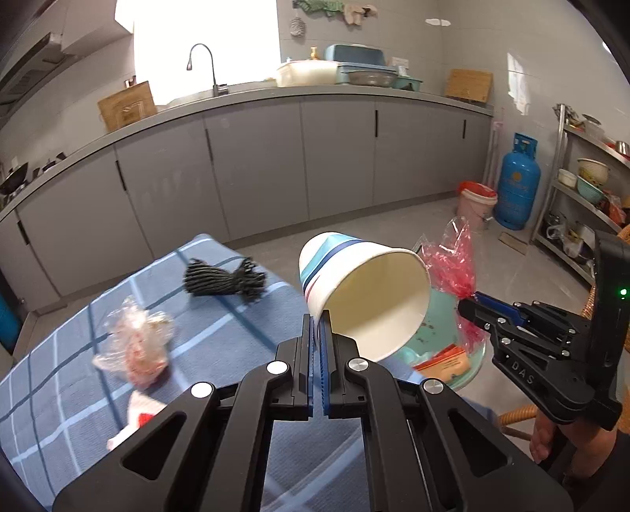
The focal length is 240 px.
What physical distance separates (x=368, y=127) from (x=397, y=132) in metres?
0.195

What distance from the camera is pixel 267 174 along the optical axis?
1058 millimetres

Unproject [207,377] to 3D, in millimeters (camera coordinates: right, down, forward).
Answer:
(-110, 125, 217)

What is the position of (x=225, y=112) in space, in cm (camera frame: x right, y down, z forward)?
(-35.7, -60.0, 82.3)

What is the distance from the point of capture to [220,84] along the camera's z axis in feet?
3.693

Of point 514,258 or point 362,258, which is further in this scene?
point 514,258

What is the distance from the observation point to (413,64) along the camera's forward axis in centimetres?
139.7

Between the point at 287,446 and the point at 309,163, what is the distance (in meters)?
1.120

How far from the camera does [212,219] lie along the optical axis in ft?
3.525

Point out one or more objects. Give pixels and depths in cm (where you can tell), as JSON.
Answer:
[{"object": "curved tap", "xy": [215, 85], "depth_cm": 103.0}, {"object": "grey counter", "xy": [275, 94], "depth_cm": 84.5}, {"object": "metal shelf rack", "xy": [583, 203]}, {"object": "bright window", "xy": [205, 35]}, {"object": "wooden board", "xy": [126, 106]}, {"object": "blue gas cylinder", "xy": [516, 182]}]

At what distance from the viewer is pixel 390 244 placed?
1.208 m

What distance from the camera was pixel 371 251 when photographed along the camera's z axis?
0.376 ft

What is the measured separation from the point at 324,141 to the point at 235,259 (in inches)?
35.33

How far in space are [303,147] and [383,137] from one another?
45.6 centimetres

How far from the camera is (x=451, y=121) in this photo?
1.218 metres

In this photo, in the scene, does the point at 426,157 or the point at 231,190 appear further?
the point at 426,157

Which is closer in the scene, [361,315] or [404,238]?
[361,315]

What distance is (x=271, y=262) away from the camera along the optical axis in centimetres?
114.9
